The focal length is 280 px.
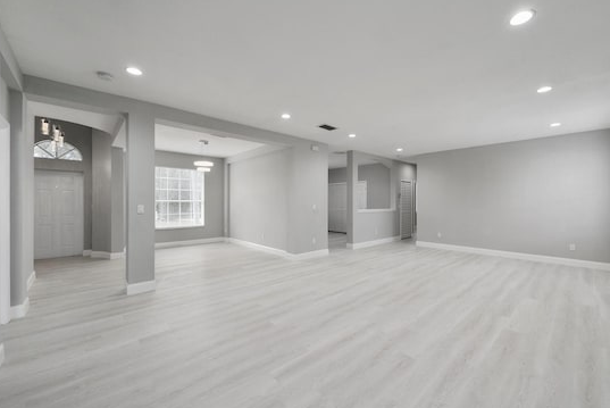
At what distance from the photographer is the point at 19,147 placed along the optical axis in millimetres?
3303

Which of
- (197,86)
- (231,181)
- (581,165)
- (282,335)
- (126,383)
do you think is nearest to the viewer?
(126,383)

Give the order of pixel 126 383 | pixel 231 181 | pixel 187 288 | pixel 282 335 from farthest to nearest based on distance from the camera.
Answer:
pixel 231 181, pixel 187 288, pixel 282 335, pixel 126 383

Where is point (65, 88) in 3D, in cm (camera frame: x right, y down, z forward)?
(-284, -139, 344)

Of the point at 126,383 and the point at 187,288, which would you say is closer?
the point at 126,383

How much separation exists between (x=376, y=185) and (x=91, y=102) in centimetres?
843

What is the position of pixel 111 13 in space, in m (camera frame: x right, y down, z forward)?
(-1.42, -1.41, 2.11)

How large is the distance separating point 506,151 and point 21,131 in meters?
8.29

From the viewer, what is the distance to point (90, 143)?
694cm

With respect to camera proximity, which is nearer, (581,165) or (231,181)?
(581,165)

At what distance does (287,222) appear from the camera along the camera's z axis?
6.24 meters

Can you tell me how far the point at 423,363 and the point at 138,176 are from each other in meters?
4.02

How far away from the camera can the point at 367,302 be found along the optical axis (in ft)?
11.2

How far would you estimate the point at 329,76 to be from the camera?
302cm

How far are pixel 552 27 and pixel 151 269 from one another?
5149mm

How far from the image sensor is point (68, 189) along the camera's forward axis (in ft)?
22.4

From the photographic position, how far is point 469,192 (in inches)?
264

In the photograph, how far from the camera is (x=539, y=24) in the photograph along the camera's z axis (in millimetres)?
2003

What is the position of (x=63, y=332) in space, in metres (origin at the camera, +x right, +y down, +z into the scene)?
(-2.35, 1.25, 2.85)

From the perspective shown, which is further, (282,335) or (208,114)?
(208,114)

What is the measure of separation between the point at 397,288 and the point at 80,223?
7355 mm

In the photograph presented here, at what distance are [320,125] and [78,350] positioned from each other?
14.3ft

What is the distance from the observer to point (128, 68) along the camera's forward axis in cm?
299
